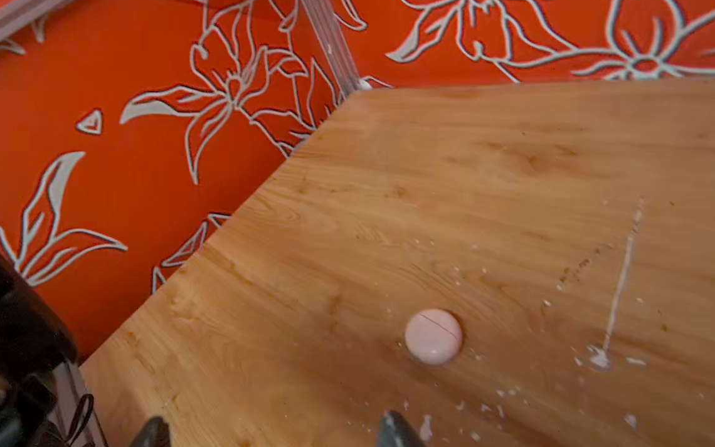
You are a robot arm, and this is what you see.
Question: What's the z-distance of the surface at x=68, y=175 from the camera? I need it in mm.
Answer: 579 mm

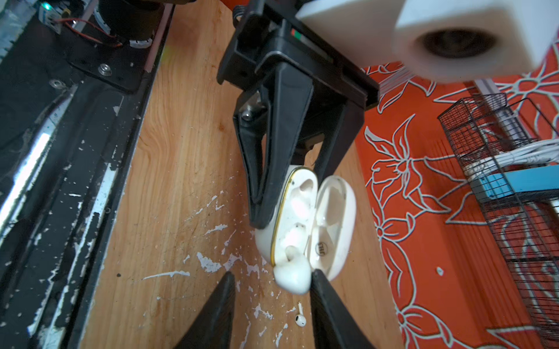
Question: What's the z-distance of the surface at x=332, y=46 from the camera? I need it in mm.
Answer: 117 mm

